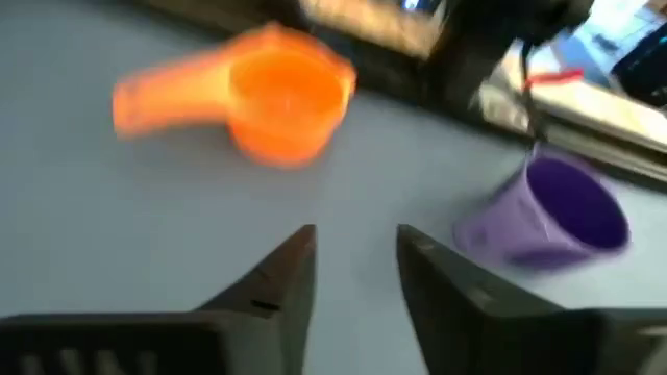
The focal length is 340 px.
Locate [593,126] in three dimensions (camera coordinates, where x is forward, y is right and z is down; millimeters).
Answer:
(366, 289, -67)

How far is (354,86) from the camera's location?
0.983ft

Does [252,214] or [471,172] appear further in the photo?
[471,172]

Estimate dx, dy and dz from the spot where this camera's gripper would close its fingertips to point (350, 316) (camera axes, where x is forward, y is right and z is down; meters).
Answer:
(0.087, 0.003, 0.055)

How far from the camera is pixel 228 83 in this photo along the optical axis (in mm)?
187

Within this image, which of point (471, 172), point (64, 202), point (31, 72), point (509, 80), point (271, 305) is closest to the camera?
point (271, 305)

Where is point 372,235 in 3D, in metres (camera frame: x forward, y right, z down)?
(0.230, 0.030, 0.032)

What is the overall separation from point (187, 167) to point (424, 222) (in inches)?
6.59

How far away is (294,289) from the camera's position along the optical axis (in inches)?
2.66

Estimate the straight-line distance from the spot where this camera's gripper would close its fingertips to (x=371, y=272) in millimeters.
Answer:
113

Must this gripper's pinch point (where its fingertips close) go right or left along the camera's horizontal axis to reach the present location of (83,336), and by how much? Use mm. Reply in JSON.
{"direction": "left", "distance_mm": 35}

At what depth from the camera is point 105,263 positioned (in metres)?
0.171

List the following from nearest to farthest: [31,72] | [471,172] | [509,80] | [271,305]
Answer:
[271,305]
[31,72]
[471,172]
[509,80]

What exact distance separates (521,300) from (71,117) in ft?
0.814

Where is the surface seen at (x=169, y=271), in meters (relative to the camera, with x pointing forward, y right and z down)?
(0.179, -0.083, 0.044)

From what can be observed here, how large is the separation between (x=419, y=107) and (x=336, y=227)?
15.3 centimetres

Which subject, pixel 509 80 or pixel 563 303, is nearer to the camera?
pixel 563 303

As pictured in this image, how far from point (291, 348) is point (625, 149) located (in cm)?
46.4

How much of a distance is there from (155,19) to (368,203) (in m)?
0.222

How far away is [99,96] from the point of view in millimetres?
220

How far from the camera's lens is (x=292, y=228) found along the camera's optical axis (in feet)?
0.704

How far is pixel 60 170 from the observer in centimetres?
18.8

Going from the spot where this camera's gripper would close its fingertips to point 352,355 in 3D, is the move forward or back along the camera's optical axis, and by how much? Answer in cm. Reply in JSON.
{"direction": "forward", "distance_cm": 7.6}

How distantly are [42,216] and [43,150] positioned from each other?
0.042 metres

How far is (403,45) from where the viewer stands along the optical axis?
0.333m

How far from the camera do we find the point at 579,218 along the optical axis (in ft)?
0.849
